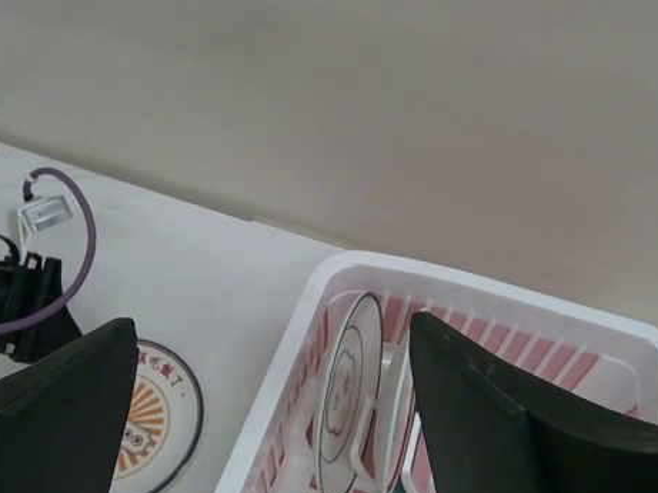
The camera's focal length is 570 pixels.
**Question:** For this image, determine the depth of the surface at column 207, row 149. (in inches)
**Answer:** 26.4 inches.

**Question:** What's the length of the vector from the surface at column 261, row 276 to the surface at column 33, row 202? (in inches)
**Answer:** 10.5 inches.

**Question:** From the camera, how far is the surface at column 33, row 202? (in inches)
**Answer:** 20.3 inches.

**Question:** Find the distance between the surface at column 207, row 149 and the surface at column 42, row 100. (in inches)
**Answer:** 9.5 inches.

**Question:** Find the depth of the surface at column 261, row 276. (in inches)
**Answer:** 26.6 inches.

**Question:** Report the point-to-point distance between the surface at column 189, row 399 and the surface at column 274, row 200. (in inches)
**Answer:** 10.3 inches.

